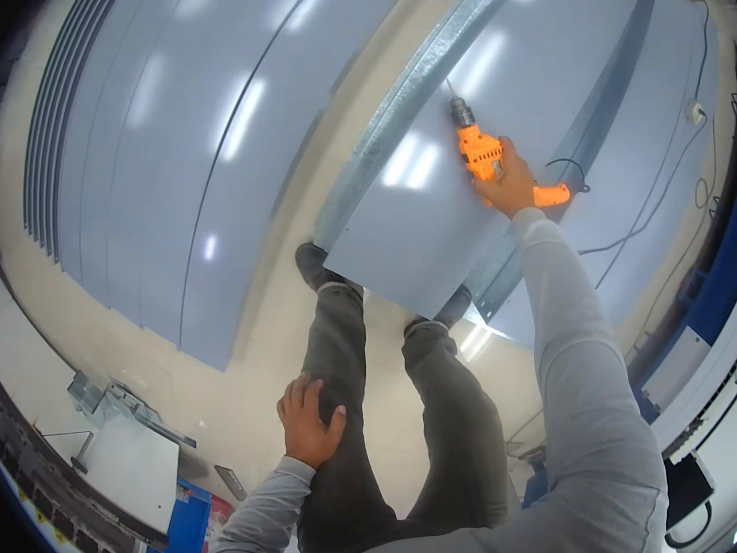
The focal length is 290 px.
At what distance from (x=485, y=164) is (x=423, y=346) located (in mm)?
528

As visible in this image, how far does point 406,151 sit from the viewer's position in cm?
328.1

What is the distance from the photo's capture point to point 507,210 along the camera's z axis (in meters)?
0.456

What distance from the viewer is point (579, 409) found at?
0.657 ft

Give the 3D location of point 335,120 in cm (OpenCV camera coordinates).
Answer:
(-9.9, -42.1, 69.9)

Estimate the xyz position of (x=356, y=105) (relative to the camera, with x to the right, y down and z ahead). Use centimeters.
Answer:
(-4.0, -45.6, 67.3)

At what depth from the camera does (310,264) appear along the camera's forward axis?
83.5cm

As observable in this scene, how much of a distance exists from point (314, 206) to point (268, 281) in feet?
0.949

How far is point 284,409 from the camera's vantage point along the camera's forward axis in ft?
1.571

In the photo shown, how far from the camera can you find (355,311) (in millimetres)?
796

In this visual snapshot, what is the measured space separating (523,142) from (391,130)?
1546mm

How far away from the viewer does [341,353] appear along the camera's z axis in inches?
26.21

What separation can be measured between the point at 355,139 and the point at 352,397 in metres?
0.639

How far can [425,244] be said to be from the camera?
59.1 cm

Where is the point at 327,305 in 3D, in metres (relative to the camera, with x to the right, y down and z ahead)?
(-0.112, 0.078, 0.775)

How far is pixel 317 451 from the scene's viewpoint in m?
0.418

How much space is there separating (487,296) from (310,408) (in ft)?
2.190

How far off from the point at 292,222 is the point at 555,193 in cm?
69.5
